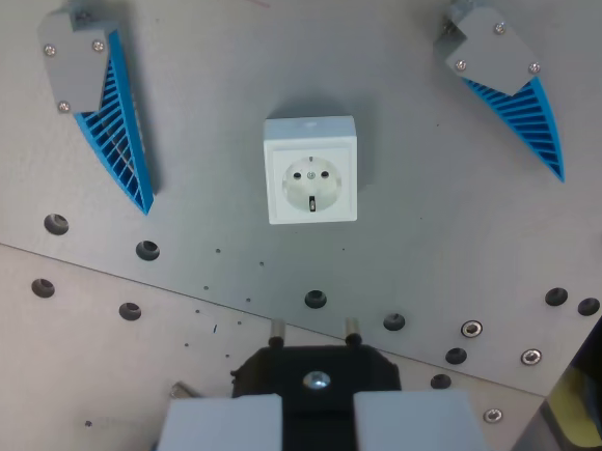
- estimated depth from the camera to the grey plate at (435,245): 49 cm.
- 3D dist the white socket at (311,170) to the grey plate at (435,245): 13 cm.
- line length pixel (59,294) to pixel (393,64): 32 cm.
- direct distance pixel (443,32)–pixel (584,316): 27 cm.
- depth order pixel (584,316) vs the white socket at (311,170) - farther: Pixel (584,316).
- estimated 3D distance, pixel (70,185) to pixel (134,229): 6 cm.
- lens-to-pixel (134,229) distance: 49 cm.
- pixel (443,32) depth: 42 cm.
